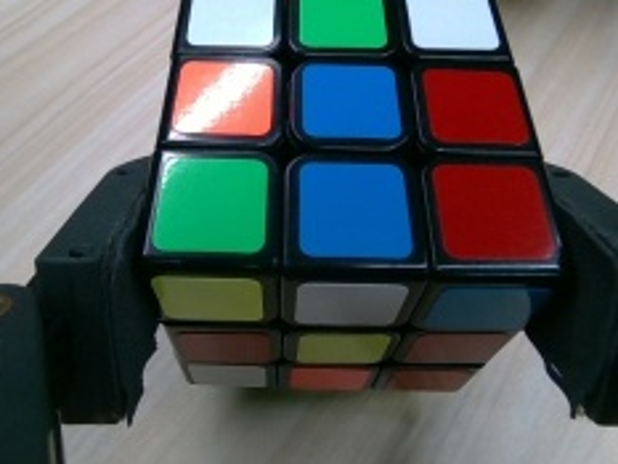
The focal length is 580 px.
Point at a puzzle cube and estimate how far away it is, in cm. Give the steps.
Location: (348, 261)
Endpoints: (152, 188), (545, 188)
Apparent size = 545 − 152 = 393 px
Physical size ≈ 5.1 cm
Depth = focal length × physical size ÷ apparent size = 580 × 5.1 ÷ 393 = 7.5 cm
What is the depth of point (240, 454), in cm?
12.4
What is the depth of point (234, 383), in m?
0.102
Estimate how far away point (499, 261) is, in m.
0.070
